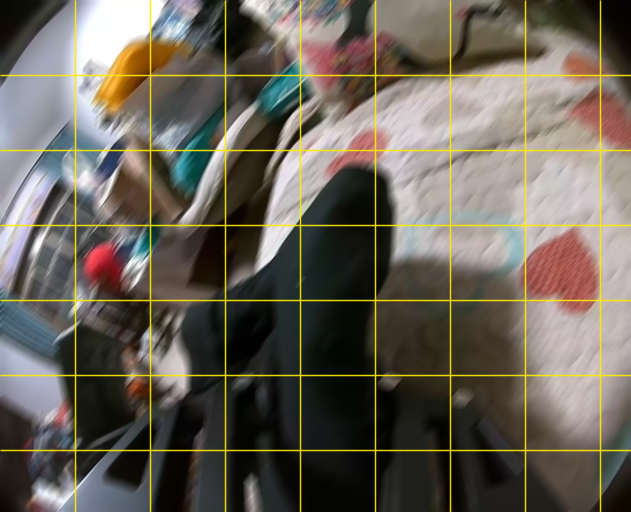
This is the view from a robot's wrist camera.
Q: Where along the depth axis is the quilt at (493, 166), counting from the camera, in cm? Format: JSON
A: {"result_cm": 14.7}
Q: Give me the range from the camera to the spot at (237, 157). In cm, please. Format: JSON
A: {"result_cm": 47.5}
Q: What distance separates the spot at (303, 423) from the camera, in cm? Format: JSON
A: {"result_cm": 6.7}
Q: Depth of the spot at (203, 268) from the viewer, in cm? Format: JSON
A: {"result_cm": 115.9}
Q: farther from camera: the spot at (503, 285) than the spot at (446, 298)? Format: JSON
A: {"result": false}
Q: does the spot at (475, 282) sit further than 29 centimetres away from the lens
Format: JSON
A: {"result": false}
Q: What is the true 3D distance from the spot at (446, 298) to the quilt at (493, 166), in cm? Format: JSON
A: {"result_cm": 12.2}
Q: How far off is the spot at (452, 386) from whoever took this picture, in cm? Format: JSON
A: {"result_cm": 12.5}
